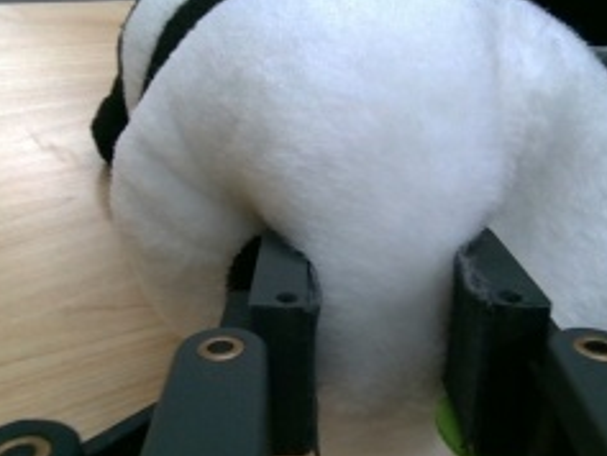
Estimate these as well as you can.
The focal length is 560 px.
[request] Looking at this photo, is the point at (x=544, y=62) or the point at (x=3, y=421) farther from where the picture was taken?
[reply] the point at (x=3, y=421)
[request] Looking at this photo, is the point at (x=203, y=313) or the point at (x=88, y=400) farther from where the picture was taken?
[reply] the point at (x=88, y=400)
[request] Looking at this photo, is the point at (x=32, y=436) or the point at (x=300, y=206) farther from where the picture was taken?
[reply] the point at (x=300, y=206)
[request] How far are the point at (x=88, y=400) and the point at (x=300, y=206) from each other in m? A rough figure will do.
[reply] 0.13 m
